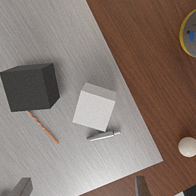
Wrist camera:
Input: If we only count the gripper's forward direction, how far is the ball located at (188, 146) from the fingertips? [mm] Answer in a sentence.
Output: Depth-wise, along the approach, the ball located at (188, 146) lies in front of the fingers by 149 mm.
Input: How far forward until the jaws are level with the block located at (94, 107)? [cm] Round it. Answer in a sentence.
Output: Moving straight along its axis, the tool tip reaches the level of the block located at (94, 107) after 13 cm.
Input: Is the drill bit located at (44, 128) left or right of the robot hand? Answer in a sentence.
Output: Aligning the TCP with the drill bit located at (44, 128) requires a shift to the left.
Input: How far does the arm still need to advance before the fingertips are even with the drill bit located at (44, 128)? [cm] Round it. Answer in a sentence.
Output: Moving straight along its axis, the tool tip reaches the level of the drill bit located at (44, 128) after 17 cm.
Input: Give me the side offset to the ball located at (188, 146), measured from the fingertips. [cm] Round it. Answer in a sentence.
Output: The side offset from the fingertips to the ball located at (188, 146) works out to 12 cm to the right.
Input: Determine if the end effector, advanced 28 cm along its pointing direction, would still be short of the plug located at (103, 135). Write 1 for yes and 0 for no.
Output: 0
